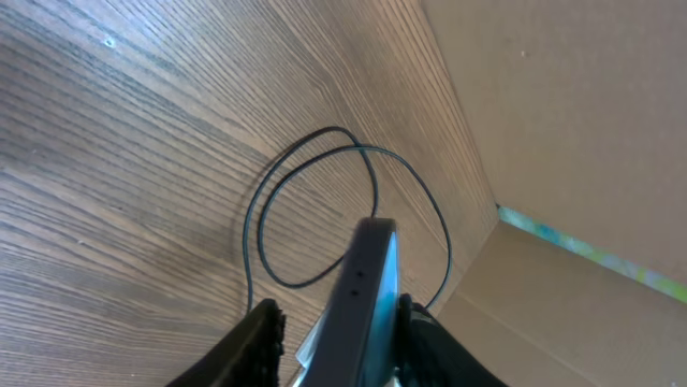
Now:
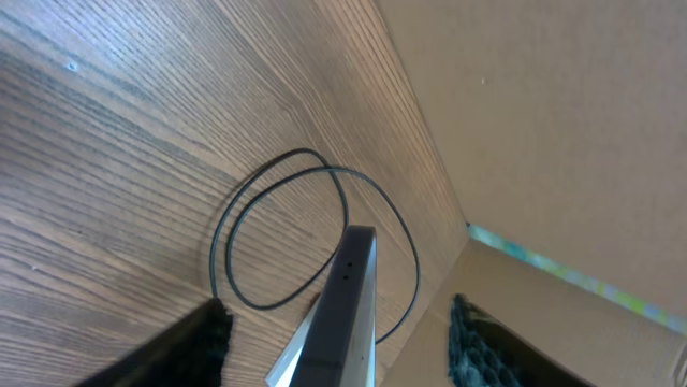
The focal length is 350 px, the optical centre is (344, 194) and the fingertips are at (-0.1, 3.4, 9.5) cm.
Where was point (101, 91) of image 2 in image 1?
[137, 68]
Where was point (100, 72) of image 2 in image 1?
[136, 48]
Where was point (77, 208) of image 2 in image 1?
[117, 184]
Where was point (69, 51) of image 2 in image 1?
[106, 26]
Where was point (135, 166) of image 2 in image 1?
[170, 143]
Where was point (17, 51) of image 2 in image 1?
[58, 27]
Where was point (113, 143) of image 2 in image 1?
[149, 120]
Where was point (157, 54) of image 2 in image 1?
[190, 29]
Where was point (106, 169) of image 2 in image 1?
[143, 146]
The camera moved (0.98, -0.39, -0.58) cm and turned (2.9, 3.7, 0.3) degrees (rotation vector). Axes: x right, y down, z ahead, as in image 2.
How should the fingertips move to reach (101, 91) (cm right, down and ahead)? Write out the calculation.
Match in image 1: (137, 68)
Lens distortion: small
With the camera's turn undone = (137, 68) rotated by (-2.9, -3.7, -0.3) degrees = (109, 84)
Disparity in x = 109 - 101 = 8 px, too small to triangulate
Depth ≈ 25.4 cm
Right of the camera ≈ -17.9 cm
Down from the camera ≈ -7.5 cm
From the fingertips = (right, down, depth) - fingertips = (-17.9, -7.5, 25.4) - (-0.1, 3.4, 9.5) = (-17.8, -10.9, 15.9) cm
Between the fingers? no
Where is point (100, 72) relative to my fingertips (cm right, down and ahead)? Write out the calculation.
Match in image 1: (136, 48)
Lens distortion: small
With the camera's turn undone = (136, 48) rotated by (-2.9, -3.7, -0.3) degrees = (108, 64)
Disparity in x = 108 - 100 = 8 px, too small to triangulate
Depth ≈ 24.9 cm
Right of the camera ≈ -17.6 cm
Down from the camera ≈ -8.8 cm
From the fingertips = (right, down, depth) - fingertips = (-17.6, -8.8, 24.9) - (-0.1, 3.4, 9.5) = (-17.5, -12.2, 15.4) cm
Between the fingers? no
